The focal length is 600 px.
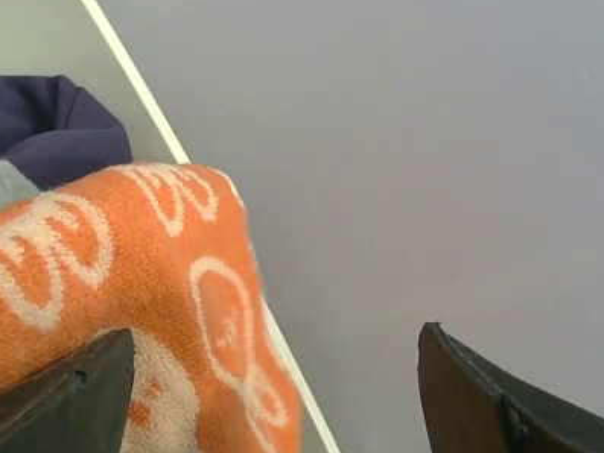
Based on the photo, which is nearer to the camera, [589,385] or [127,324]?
[127,324]

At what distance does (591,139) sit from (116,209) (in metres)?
0.188

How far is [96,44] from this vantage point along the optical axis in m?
0.247

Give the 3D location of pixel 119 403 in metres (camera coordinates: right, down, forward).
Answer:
(-0.042, 0.041, 0.133)

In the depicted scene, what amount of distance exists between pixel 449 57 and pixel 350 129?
53 mm

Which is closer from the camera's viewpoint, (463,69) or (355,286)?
(463,69)

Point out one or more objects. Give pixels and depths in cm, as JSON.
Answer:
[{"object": "white tub", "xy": [136, 79], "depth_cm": 25.1}, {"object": "orange patterned cloth", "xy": [23, 309], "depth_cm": 11.1}]

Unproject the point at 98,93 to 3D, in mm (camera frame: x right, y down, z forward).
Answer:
(-86, -56, 253)

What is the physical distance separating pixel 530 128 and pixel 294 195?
11.2cm

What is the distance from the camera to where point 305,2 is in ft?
0.944

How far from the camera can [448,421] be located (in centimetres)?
12.2

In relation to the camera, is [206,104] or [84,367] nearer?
[84,367]

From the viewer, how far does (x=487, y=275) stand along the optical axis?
0.263 m

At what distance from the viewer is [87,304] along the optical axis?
127 millimetres

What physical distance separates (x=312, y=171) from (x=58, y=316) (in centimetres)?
19.0

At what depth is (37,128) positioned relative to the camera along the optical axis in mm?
246

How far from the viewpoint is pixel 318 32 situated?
0.286 metres

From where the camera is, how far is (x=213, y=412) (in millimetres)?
151
